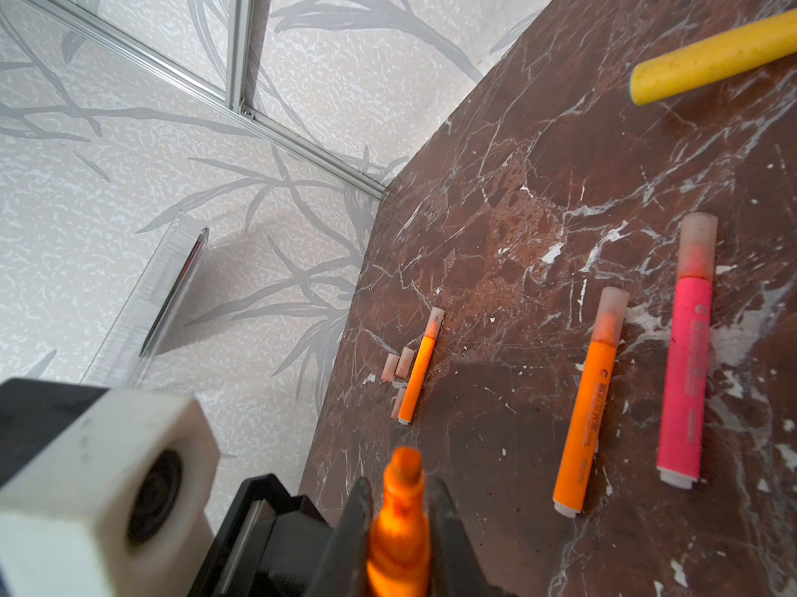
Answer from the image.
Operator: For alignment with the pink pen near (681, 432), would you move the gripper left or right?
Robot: Right, as far as I can tell.
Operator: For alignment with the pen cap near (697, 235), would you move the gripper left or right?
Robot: Right, as far as I can tell.
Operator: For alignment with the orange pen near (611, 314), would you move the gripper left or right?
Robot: Right, as far as I can tell.
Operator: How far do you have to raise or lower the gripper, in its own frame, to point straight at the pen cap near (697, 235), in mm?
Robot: It's 35 mm up in the gripper's frame.
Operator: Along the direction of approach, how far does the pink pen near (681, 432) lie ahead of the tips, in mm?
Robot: Close to 54 mm.
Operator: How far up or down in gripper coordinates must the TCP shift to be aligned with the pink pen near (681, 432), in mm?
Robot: You'd move 37 mm down.
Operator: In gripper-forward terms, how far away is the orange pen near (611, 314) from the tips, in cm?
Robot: Approximately 12.4 cm.
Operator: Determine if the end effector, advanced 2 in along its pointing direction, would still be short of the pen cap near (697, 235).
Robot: yep
